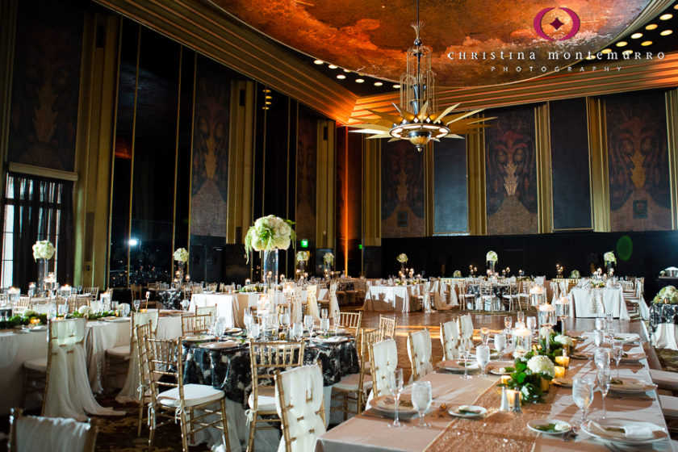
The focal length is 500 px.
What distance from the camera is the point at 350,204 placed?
20625 mm

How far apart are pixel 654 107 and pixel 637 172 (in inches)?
89.3

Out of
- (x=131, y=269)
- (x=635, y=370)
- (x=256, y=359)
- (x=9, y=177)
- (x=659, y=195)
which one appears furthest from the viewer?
(x=659, y=195)

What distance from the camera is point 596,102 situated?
1755 centimetres

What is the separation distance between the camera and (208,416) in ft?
13.8

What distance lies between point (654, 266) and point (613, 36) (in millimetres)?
8558

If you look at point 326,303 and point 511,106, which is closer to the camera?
point 326,303

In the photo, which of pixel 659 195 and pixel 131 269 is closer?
pixel 131 269

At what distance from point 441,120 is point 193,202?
7.84m

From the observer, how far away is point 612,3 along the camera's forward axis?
10336mm

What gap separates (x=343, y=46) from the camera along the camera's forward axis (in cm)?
1201

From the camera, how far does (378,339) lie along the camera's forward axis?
14.9 feet

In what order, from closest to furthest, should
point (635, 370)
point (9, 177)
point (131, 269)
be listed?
point (635, 370)
point (9, 177)
point (131, 269)

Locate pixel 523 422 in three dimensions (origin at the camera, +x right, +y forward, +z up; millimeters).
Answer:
(791, 2160, -843)

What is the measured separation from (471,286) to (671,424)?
37.6 feet

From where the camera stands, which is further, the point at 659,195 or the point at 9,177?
the point at 659,195

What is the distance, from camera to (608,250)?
56.2 feet

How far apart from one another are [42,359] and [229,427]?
2273mm

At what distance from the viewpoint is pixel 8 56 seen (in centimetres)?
946

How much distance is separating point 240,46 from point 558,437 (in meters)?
14.2

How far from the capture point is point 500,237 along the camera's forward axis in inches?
742

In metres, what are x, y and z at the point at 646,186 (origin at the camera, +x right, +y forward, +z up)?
(10.30, 16.84, 1.31)

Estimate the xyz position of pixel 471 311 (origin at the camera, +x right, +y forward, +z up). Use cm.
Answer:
(390, 1480, -250)
